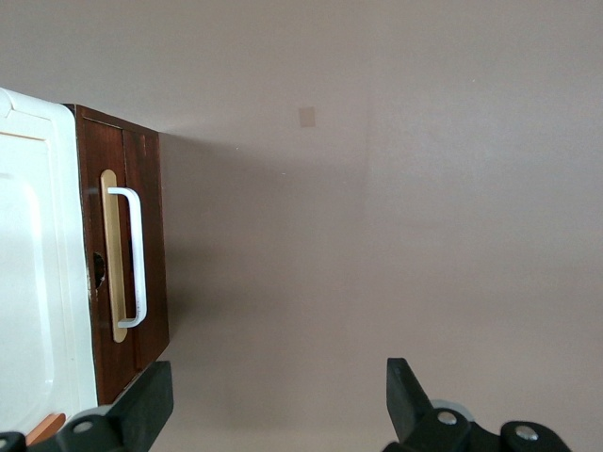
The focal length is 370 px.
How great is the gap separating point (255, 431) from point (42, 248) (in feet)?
1.571

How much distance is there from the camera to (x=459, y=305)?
1.939 ft

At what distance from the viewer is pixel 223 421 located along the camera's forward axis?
24.72 inches

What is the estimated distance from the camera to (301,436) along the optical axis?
63.0 centimetres

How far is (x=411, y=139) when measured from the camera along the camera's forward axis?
0.553 m

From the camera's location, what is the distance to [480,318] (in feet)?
1.948

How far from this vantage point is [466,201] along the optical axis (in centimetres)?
56.6

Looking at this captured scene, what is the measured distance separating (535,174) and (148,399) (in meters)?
0.614

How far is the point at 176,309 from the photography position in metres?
0.599

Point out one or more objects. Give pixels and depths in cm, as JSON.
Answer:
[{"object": "pale wood strip", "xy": [110, 253], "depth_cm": 41.9}, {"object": "white bar handle", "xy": [137, 259], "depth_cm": 43.5}]

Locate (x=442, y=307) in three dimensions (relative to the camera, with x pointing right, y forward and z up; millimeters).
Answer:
(224, 592, -124)

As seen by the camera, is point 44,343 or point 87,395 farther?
point 87,395

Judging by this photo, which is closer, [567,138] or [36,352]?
[36,352]

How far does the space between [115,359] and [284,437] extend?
343 millimetres

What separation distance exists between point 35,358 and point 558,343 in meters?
0.712

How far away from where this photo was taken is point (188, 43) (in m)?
0.539

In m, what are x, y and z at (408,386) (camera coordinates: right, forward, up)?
(0.035, 0.121, -0.052)

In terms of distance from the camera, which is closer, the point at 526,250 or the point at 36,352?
the point at 36,352
